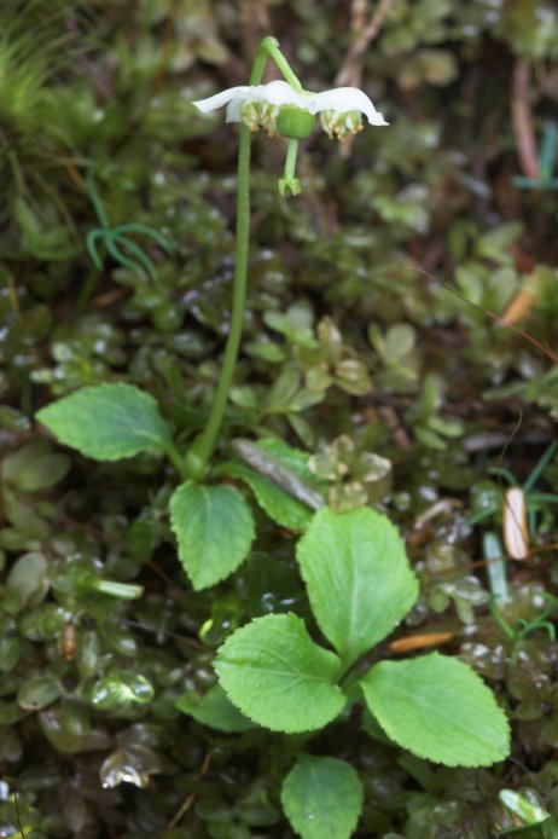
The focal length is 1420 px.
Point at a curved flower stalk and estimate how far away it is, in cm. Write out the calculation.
Pixel: (294, 127)
Edges: (192, 475), (275, 40)
Span in the image = √((275 − 192)² + (475 − 40)²) = 443 px
Actual span ≈ 4.2 cm
Distance from the camera = focal length × actual span / span in the image = 1420 × 4.2 / 443 = 13.5 cm
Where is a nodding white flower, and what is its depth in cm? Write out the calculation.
Pixel: (295, 108)
Edges: (193, 103), (384, 120)
Span in the image = √((384 − 193)² + (120 − 103)²) = 192 px
Actual span ≈ 1.8 cm
Distance from the camera = focal length × actual span / span in the image = 1420 × 1.8 / 192 = 13.3 cm
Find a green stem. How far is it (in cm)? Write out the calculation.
Pixel: (239, 293)
Edges: (199, 478), (275, 39)
Span in the image = √((275 − 199)² + (478 − 39)²) = 446 px
Actual span ≈ 4.6 cm
Distance from the camera = focal length × actual span / span in the image = 1420 × 4.6 / 446 = 14.6 cm
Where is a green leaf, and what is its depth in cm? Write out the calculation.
Pixel: (355, 578)
Edges: (346, 513), (366, 649)
Span in the image = √((366 − 346)² + (649 − 513)²) = 137 px
Actual span ≈ 1.4 cm
Distance from the camera = focal length × actual span / span in the image = 1420 × 1.4 / 137 = 14.5 cm
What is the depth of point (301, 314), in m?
0.177
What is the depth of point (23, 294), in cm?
18.2
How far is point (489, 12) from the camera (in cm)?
21.4
